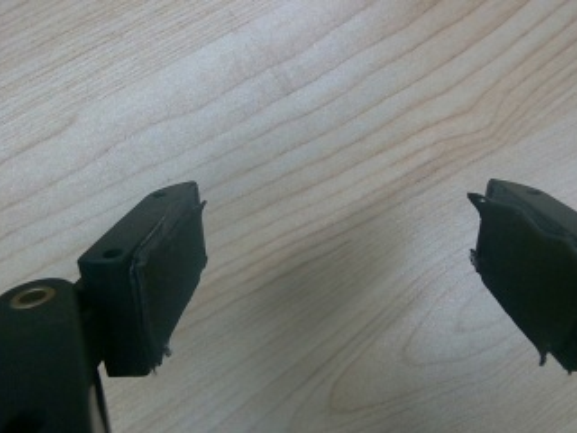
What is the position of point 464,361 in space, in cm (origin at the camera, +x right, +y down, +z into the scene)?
(6.0, 4.9, 12.8)

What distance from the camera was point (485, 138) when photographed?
0.442 ft

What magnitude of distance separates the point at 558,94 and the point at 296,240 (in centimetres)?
10.9

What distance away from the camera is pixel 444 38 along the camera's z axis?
13.9 centimetres

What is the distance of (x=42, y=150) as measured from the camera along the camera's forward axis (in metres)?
0.14

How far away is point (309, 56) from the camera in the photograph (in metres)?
0.14

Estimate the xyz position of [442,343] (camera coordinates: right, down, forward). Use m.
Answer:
(0.052, 0.043, 0.129)

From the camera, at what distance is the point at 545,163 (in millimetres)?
134

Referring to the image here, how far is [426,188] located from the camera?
0.13 m

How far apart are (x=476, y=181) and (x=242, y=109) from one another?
0.09 m

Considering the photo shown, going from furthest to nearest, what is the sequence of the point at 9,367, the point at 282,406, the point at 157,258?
1. the point at 282,406
2. the point at 157,258
3. the point at 9,367

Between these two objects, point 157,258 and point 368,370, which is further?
point 368,370

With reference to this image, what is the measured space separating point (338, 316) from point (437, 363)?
0.04 metres

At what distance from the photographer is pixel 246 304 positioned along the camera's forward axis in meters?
0.13

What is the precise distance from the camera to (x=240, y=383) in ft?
0.43

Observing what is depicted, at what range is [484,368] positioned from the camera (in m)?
0.13

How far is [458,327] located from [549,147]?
0.238 ft

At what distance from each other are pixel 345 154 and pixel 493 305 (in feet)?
0.24

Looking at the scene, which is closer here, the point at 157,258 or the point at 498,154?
the point at 157,258

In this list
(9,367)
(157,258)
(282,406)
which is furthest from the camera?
(282,406)

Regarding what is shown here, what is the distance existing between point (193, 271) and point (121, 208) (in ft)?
0.17

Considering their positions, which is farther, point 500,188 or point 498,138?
point 498,138

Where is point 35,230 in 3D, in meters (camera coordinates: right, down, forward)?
(-0.085, 0.005, 0.136)
